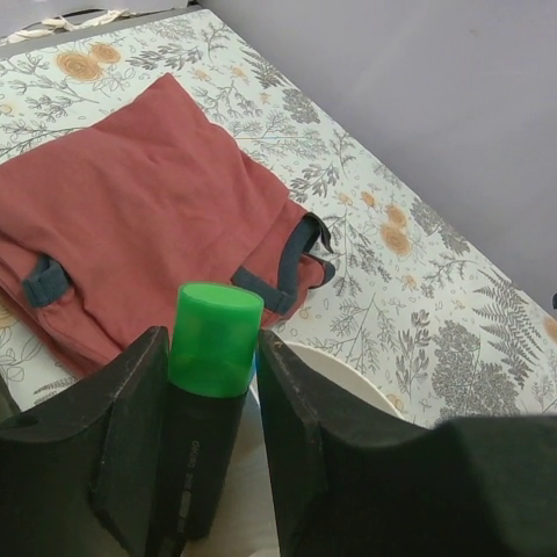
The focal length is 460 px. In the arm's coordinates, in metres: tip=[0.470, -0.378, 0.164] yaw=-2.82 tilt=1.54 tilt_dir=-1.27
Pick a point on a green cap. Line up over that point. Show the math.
Green cap: at (217, 322)
Going straight down, the gripper lands at: (210, 337)
Gap right in the picture ~ -0.006 m
Gap up in the picture ~ -0.005 m, ignoring height (the point only appears above the landing spot because of the viewpoint)
Picture right, in the arm's axes = (cos(yaw), sin(yaw)) = (cos(-2.82), sin(-2.82)) = (-0.949, -0.316)
Picture up, in the arm's axes = (-sin(yaw), cos(yaw)) = (0.316, -0.949)
Move = gap right * picture right + gap up * picture up = -0.006 * (-0.949, -0.316) + (-0.005) * (0.316, -0.949) = (0.004, 0.007) m
Target = tip + move = (0.470, -0.378) + (0.004, 0.007) = (0.474, -0.371) m
Distance to move = sqrt(0.004**2 + 0.007**2) = 0.008 m
Lined up to begin with (within 0.02 m)? 0.008 < 0.02, so yes
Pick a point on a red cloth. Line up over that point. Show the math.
Red cloth: at (147, 202)
Going straight down, the gripper lands at: (210, 337)
Gap right in the picture ~ -0.004 m
Gap up in the picture ~ 0.157 m
Picture right, in the arm's axes = (cos(yaw), sin(yaw)) = (cos(-2.82), sin(-2.82)) = (-0.949, -0.316)
Picture up, in the arm's axes = (-sin(yaw), cos(yaw)) = (0.316, -0.949)
Move = gap right * picture right + gap up * picture up = -0.004 * (-0.949, -0.316) + 0.157 * (0.316, -0.949) = (0.053, -0.148) m
Target = tip + move = (0.470, -0.378) + (0.053, -0.148) = (0.523, -0.526) m
Distance to move = sqrt(0.053**2 + (-0.148)**2) = 0.157 m
Lined up to begin with (within 0.02 m)? 0.157 >= 0.02, so no
